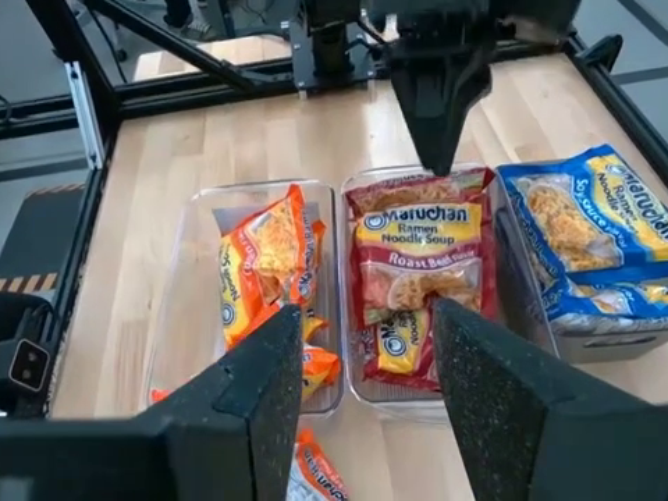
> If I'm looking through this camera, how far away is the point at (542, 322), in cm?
37.2
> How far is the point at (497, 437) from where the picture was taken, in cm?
7.6
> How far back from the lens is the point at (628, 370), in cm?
42.6
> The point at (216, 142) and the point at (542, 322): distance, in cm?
50.2
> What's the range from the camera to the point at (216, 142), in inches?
26.3
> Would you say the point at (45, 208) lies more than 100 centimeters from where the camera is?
Yes
